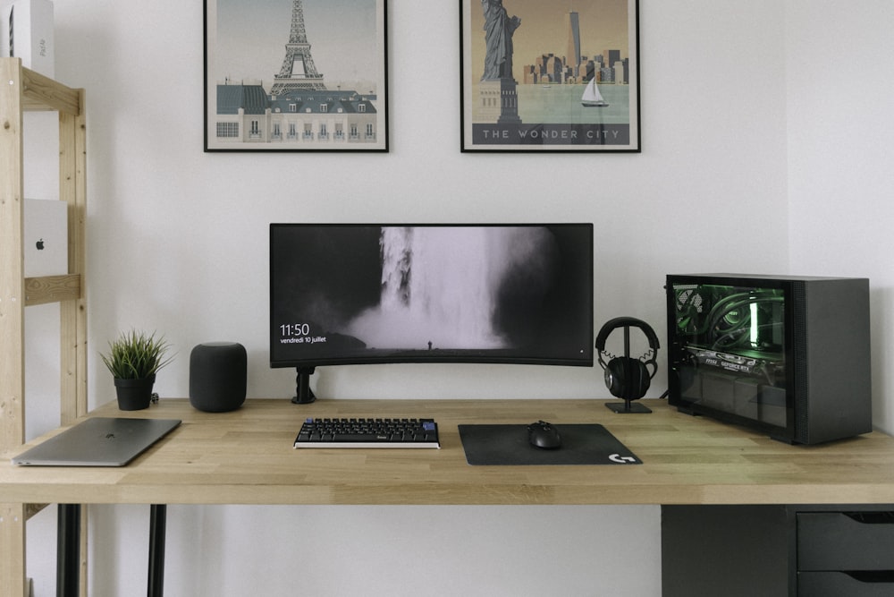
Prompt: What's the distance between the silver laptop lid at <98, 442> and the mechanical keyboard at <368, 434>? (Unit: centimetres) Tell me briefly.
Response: I'd say 55 cm.

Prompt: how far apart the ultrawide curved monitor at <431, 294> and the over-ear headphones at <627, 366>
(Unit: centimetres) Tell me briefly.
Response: Approximately 52 cm.

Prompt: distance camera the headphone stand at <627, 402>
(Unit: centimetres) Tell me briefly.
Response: That's 173 cm.

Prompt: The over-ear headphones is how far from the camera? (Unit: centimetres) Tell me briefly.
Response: 173 cm or so.

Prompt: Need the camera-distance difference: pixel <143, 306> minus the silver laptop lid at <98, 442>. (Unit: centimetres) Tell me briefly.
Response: About 45 cm further away.

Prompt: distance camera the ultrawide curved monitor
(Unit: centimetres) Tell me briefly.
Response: Its depth is about 172 cm.

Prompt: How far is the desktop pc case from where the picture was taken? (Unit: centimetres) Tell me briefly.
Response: Estimated at 149 cm.

